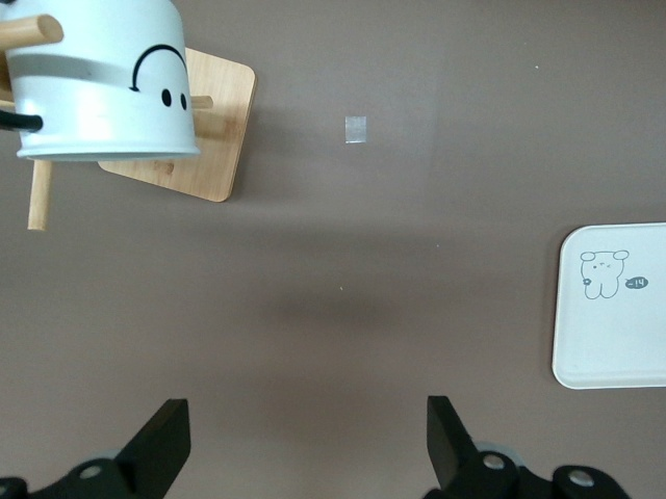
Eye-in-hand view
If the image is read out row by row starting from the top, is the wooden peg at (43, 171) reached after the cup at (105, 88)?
yes
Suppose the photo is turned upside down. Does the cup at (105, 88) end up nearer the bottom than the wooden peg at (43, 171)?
yes
